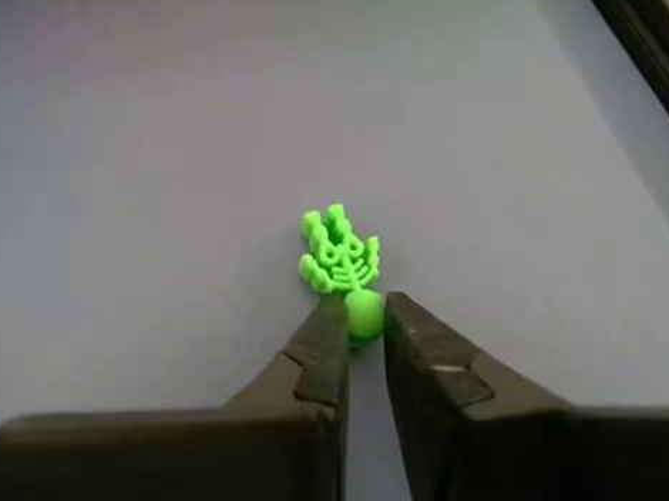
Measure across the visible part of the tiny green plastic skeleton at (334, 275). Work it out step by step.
Physical size ≈ 1.8 cm
Edges: (304, 277), (378, 273)
Size in the image = √((378 - 304)² + (277 - 273)²) = 74 px
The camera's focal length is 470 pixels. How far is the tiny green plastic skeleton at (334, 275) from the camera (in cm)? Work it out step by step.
Depth = focal length · physical size / size in the image = 470 · 1.8 / 74 = 11.4 cm
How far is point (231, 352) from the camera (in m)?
0.110
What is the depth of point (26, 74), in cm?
13.1
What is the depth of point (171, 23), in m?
0.145
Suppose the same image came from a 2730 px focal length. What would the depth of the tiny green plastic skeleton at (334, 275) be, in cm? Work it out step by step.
Depth = focal length · physical size / size in the image = 2730 · 1.8 / 74 = 66.4 cm
